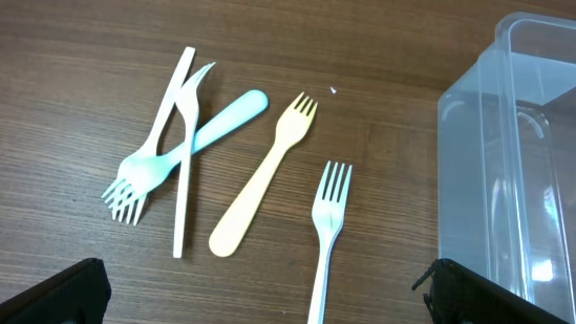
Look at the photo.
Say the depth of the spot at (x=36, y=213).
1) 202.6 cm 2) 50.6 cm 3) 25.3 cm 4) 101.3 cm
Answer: 3) 25.3 cm
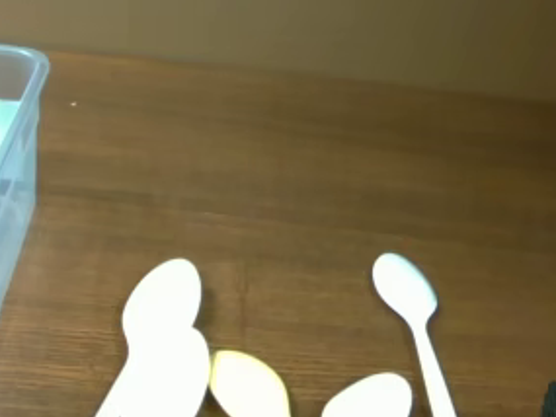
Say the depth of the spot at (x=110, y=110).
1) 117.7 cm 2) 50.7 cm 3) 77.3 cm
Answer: 2) 50.7 cm
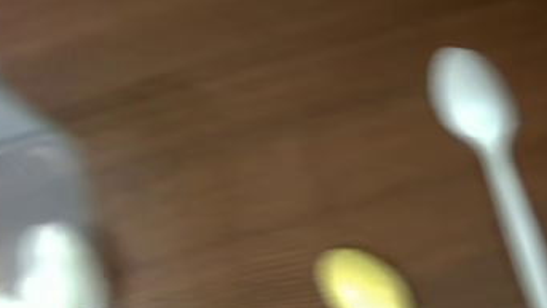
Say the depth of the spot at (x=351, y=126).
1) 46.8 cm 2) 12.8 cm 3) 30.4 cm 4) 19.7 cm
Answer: 3) 30.4 cm
